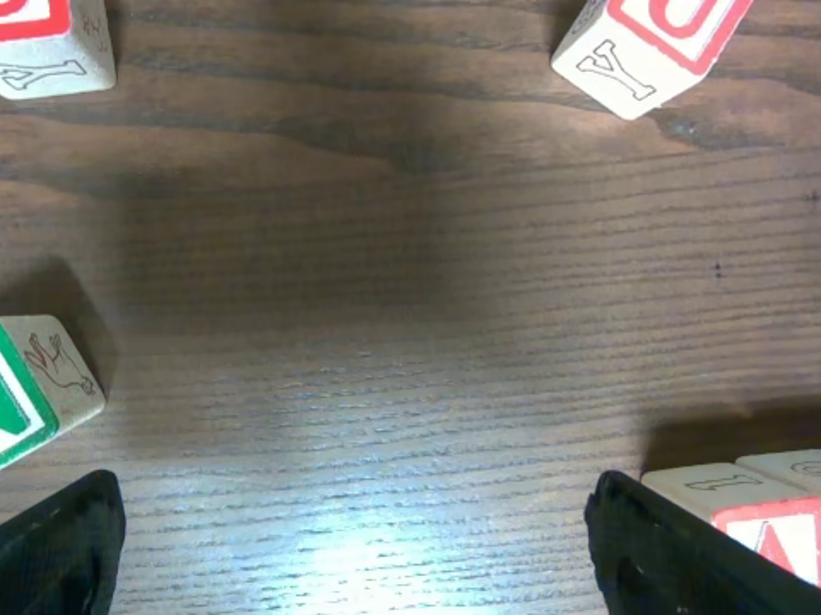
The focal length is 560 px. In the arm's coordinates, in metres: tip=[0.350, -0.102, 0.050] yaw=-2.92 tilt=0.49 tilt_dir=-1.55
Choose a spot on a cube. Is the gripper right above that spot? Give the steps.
Cube: at (642, 45)
Spot straight below the gripper: (324, 435)
Error right in the image ≈ 0.074 m
Error up in the image ≈ 0.099 m
Image right, in the arm's axes = (cos(yaw), sin(yaw)) = (cos(-2.92), sin(-2.92)) = (-0.976, -0.220)
Image up, in the arm's axes = (-sin(yaw), cos(yaw)) = (0.220, -0.976)
Move = error right * image right + error up * image up = 0.074 * (-0.976, -0.220) + 0.099 * (0.220, -0.976) = (-0.050, -0.113) m
New position = tip + move = (0.350, -0.102) + (-0.050, -0.113) = (0.300, -0.215) m
Distance to move = sqrt((-0.050)^2 + (-0.113)^2) = 0.124 m
Lined up (within 0.02 m)? 0.124 >= 0.02, so no
